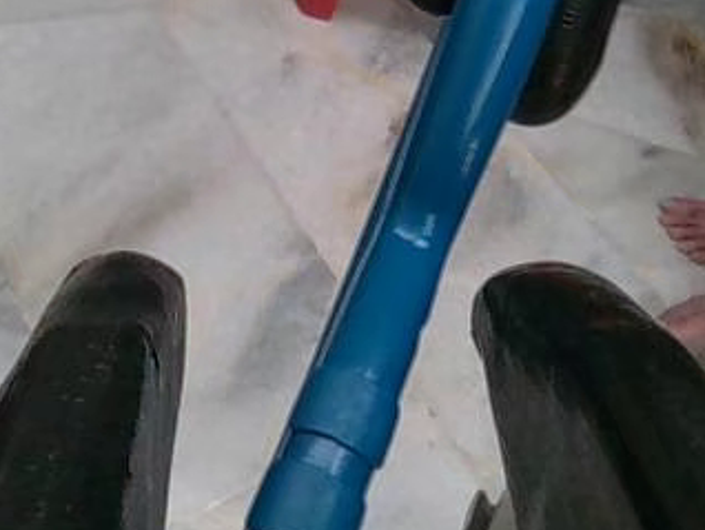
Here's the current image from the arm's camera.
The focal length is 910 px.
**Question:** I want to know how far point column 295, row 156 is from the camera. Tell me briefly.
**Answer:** 1069 mm, roughly.

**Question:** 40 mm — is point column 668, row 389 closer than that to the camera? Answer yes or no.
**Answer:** No

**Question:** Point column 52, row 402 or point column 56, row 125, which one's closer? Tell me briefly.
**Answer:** Looks like point column 52, row 402.

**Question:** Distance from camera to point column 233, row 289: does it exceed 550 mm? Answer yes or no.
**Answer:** Yes

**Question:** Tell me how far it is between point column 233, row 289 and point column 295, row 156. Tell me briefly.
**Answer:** About 198 mm, straight-line.

